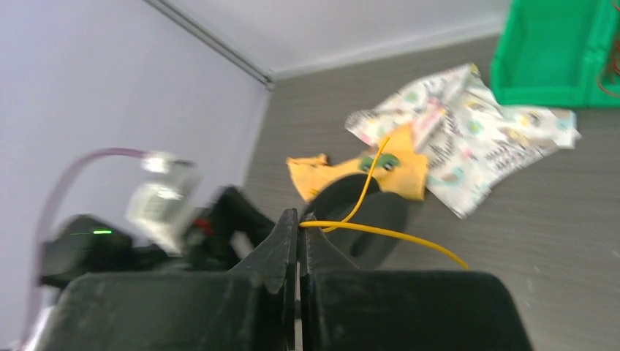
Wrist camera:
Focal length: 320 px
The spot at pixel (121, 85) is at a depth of 76.3 centimeters.
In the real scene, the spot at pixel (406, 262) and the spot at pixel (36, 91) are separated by 81.6 centimeters, point to point.
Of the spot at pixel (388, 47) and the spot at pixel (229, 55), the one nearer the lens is the spot at pixel (388, 47).
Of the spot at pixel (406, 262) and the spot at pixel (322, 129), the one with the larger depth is the spot at pixel (322, 129).
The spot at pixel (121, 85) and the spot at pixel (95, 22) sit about 14.3 centimeters from each other.
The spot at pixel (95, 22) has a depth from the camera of 71.4 centimeters.
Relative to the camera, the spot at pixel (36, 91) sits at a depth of 64.9 centimeters.
